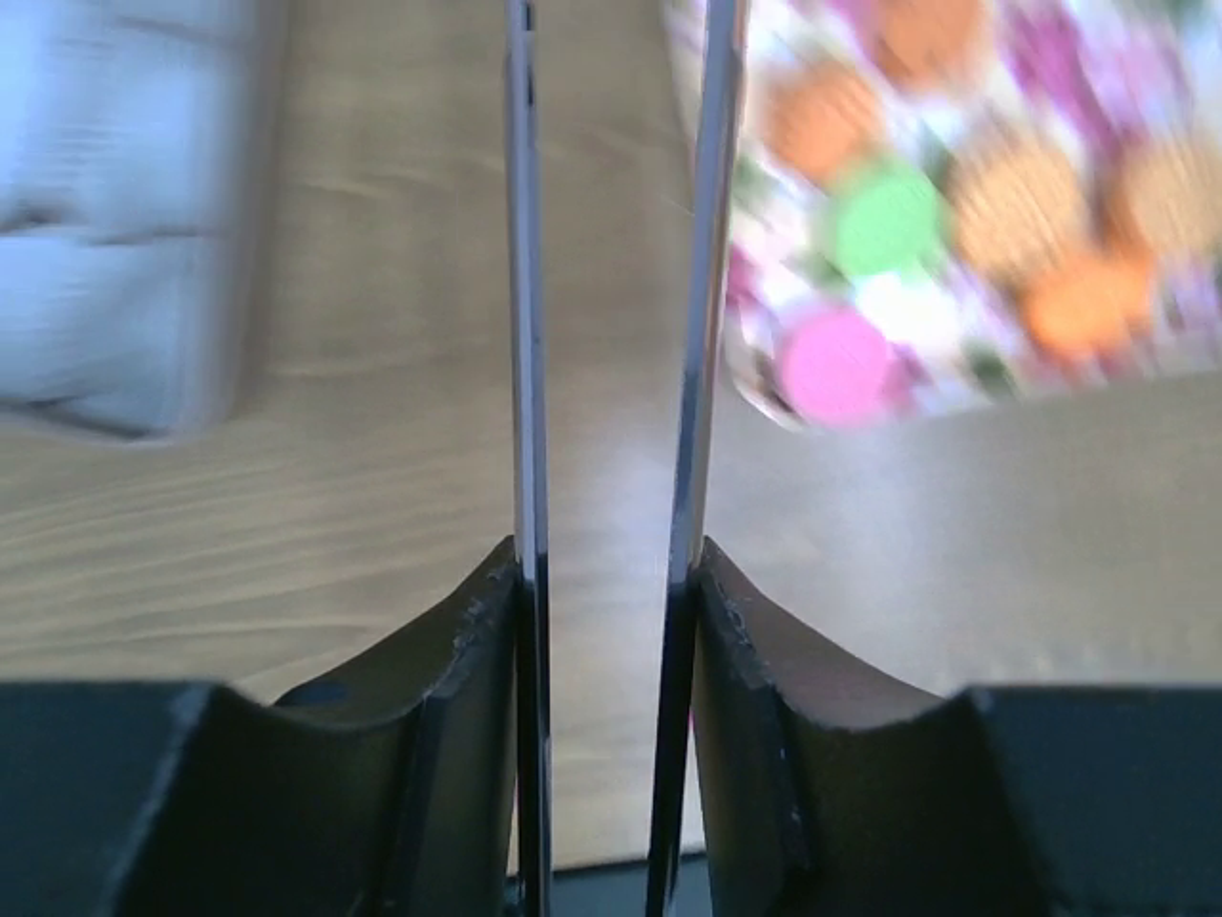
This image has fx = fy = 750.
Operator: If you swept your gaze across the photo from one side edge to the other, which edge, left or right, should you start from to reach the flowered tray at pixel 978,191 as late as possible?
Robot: left
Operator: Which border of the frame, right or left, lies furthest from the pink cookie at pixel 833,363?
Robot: left
